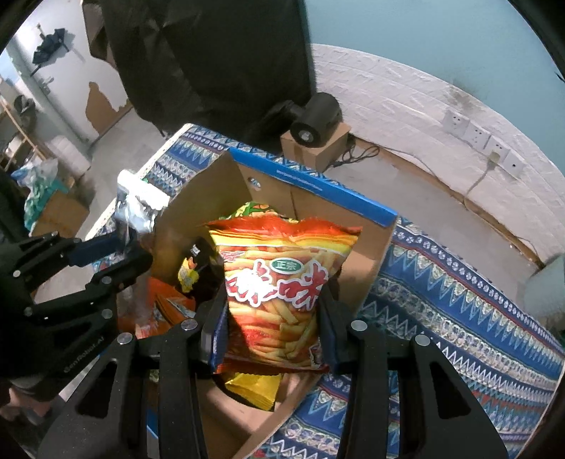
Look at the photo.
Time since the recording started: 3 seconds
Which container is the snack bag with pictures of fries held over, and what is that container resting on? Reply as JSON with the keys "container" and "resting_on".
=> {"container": "open cardboard box", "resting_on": "patterned cloth"}
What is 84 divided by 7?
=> 84 divided by 7 is 12.
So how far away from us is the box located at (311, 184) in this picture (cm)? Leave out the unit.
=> 22.5
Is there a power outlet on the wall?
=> Yes, there is a row of white outlets on the wall.
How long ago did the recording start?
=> The recording started 3 seconds ago.
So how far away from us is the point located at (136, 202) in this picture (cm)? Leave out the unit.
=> 13.4
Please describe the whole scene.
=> A black gripper holds a bright snack bag above an open cardboard box with other colourful packets in it. The box sits on a blue and white patterned cloth, and another black mechanical part is at the left. Behind are a pale floor, a white brick-like strip along a blue-green wall, and some black material hanging down.
